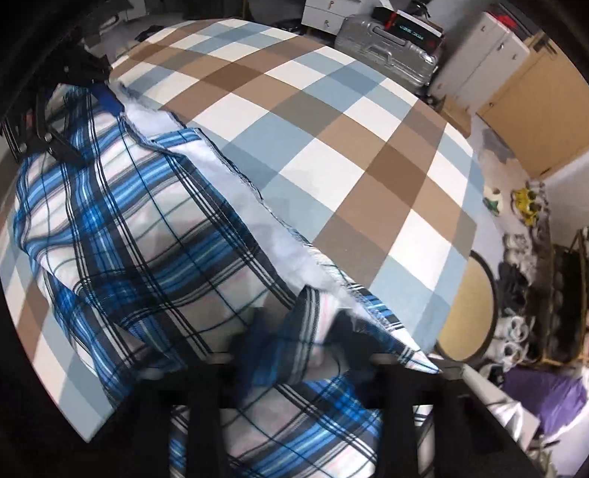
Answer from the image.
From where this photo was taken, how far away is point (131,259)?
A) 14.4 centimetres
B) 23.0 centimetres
A) 14.4 centimetres
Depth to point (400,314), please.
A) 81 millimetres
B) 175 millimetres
B) 175 millimetres
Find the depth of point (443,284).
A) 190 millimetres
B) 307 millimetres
A) 190 millimetres
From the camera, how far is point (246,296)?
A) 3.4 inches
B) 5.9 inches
B) 5.9 inches
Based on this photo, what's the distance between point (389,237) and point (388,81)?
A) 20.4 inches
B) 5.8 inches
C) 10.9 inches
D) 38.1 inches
C) 10.9 inches
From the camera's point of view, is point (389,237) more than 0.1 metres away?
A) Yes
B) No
A) Yes
